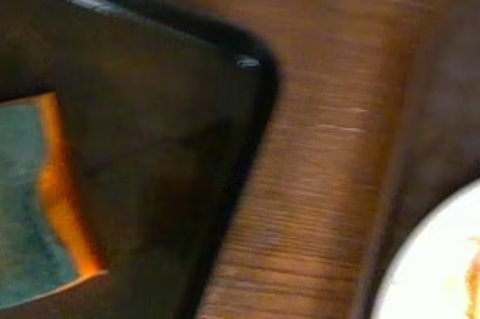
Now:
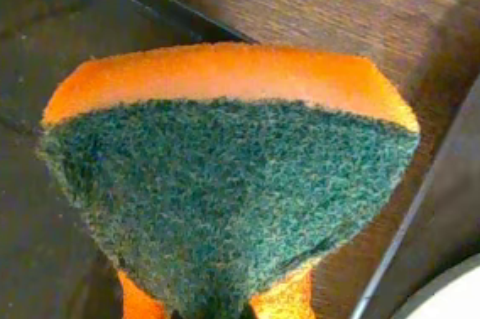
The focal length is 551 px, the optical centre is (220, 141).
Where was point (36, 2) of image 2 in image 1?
[102, 43]
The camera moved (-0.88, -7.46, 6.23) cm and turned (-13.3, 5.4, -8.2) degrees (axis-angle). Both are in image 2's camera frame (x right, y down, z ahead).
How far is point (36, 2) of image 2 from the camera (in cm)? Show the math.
In image 1: (102, 43)
Lens distortion: small
With the camera's turn undone = (102, 43) rotated by (13.3, -5.4, 8.2) degrees = (62, -123)
Shift in y = -123 - 2 = -125 px
Pixels from centre = -123 - 141 = -264 px
Depth = (focal length * move down - pixels from centre * move ahead) / shift = (551 * (-7.46) - (-264) * 6.23) / (-125) = (-4110.46 - (-1644.72)) / (-125) = -2465.74 / (-125) = 19.7 cm
